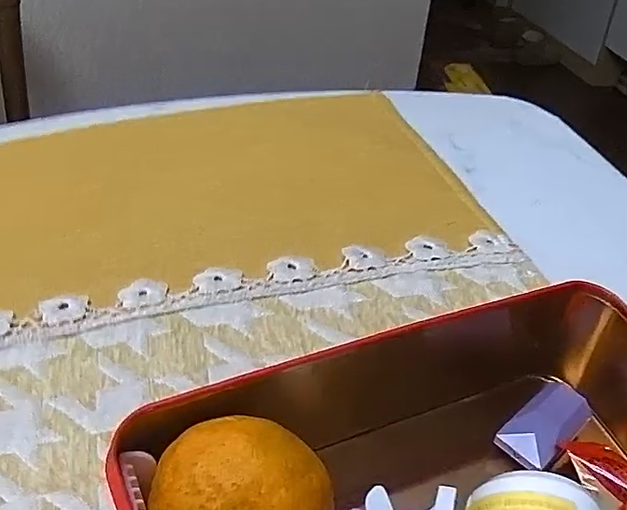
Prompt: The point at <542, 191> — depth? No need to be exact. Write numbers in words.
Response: four hundred fourteen millimetres

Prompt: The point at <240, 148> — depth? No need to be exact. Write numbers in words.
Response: four hundred fifteen millimetres

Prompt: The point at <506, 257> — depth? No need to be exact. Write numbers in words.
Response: three hundred fifty-one millimetres

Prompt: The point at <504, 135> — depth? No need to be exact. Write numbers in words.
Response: four hundred sixty-five millimetres

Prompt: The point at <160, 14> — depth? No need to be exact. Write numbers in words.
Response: one thousand eighty-two millimetres

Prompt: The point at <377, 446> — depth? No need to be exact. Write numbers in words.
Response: two hundred forty-three millimetres

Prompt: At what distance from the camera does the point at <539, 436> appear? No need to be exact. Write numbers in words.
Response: two hundred thirty-eight millimetres

